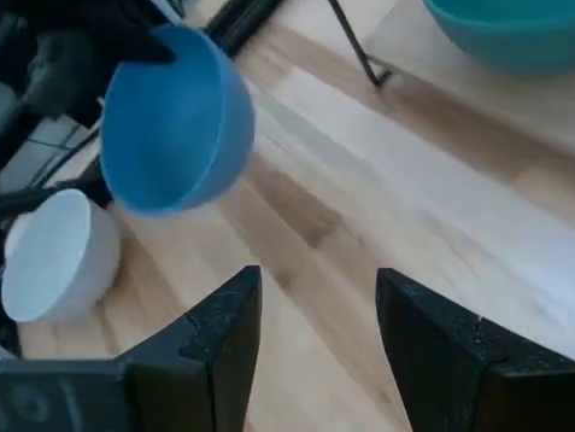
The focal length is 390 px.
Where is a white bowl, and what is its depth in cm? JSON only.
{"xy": [63, 262], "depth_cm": 47.5}
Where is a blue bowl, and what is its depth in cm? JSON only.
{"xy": [177, 120], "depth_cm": 35.7}
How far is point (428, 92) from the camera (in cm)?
34.9
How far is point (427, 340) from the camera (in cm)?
7.5
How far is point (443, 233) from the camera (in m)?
0.294
